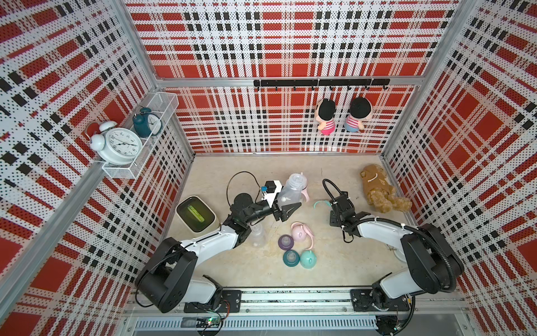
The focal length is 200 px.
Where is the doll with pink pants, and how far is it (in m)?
(325, 111), 0.960 m
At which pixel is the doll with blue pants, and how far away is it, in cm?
(361, 108), 93.9 cm
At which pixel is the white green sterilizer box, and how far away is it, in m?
(197, 216), 0.916 m
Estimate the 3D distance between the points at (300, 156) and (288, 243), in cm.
55.9
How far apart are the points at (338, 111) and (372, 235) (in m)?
0.693
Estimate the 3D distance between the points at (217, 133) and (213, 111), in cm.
14.1
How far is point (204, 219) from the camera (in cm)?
89.7
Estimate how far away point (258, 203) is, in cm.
70.1
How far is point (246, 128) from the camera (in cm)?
115.6
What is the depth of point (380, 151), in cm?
127.6
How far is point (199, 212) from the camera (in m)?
0.924
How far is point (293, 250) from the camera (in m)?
0.875
